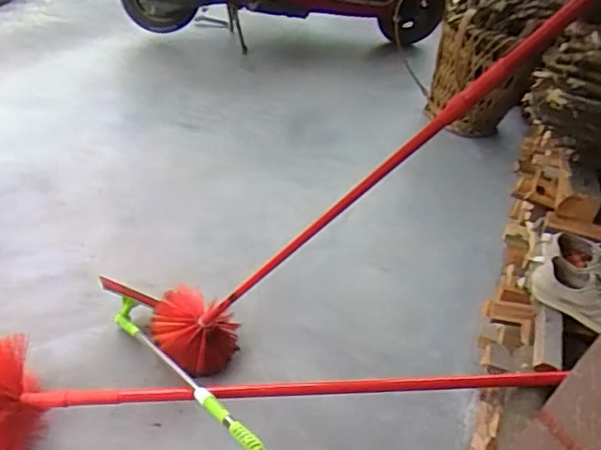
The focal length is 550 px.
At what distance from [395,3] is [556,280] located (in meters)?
1.541

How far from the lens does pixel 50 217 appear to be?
5.476 feet

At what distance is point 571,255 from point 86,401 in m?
1.093

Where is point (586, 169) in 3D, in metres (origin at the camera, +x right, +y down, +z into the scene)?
(0.713, -0.139, 1.400)

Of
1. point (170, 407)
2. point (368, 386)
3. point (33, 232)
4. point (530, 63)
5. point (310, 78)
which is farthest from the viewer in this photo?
point (310, 78)

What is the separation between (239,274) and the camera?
5.117 ft

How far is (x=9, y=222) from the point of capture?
1655mm

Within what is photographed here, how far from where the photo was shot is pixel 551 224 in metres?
1.349

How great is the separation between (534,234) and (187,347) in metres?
0.964

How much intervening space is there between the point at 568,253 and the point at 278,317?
0.731 meters

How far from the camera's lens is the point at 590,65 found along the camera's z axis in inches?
52.48

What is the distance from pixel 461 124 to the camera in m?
2.198

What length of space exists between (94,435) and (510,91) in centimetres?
179.4

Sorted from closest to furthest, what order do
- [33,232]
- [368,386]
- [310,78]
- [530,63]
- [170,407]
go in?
[368,386]
[170,407]
[33,232]
[530,63]
[310,78]

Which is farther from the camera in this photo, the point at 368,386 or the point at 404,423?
the point at 404,423

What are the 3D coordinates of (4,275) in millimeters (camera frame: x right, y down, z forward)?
(-810, 139, 1463)

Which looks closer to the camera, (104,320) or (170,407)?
(170,407)

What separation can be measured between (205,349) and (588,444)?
2.876 ft

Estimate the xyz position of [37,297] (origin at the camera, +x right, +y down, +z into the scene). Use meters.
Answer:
(-0.699, 0.192, 1.425)

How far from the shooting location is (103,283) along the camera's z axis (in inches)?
53.98

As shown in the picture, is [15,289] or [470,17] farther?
[470,17]

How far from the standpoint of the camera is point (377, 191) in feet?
6.469

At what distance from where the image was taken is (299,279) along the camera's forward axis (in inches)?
61.70
